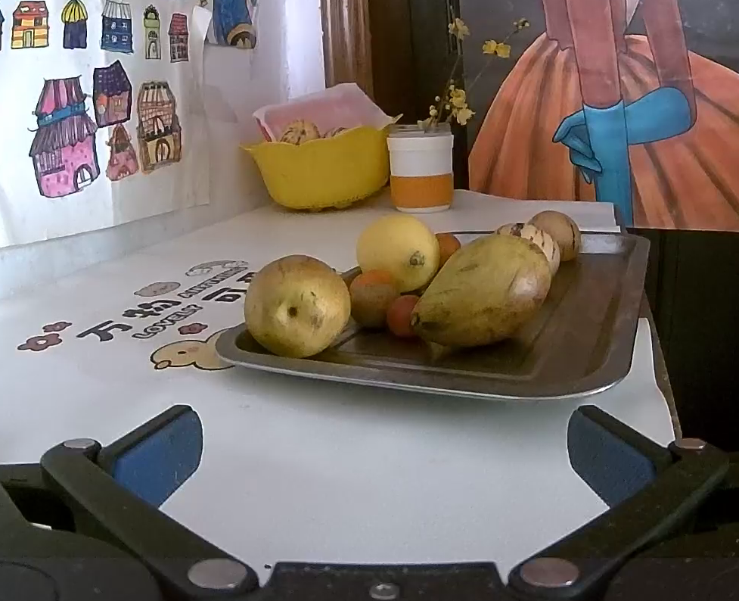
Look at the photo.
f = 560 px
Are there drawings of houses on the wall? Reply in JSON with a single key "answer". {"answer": "yes"}
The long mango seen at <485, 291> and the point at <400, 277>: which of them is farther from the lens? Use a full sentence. Depth comparison of the long mango seen at <485, 291> and the point at <400, 277>: the farther is the point at <400, 277>.
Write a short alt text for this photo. A robot gripper faces a metal tray of assorted fruit on a white table, with colourful artwork behind it.
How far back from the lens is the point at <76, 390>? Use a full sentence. Measured from the camera, the point at <76, 390> is 0.259 metres away.
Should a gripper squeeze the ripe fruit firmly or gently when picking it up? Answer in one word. Gently
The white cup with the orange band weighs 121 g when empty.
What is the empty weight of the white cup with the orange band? 121 g
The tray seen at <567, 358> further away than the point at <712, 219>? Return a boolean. False
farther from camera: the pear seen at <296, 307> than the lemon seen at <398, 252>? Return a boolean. False
